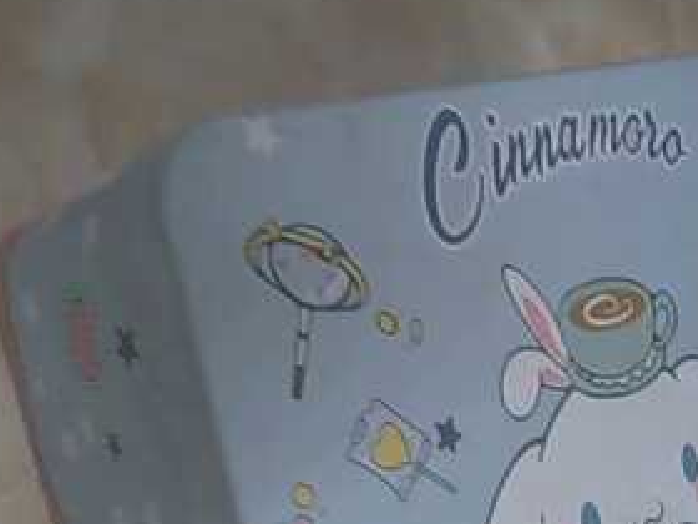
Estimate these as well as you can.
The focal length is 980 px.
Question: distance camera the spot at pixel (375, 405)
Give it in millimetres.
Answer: That's 149 mm.

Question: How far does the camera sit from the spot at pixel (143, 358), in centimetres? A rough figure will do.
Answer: The depth is 14 cm.

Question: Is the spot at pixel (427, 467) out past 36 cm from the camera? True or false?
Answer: False.

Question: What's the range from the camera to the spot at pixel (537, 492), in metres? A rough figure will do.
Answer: I'd estimate 0.17 m.

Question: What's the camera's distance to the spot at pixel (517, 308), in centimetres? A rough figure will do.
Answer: Approximately 17 cm.

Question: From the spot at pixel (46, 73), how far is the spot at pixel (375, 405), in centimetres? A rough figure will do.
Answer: It's about 11 cm.

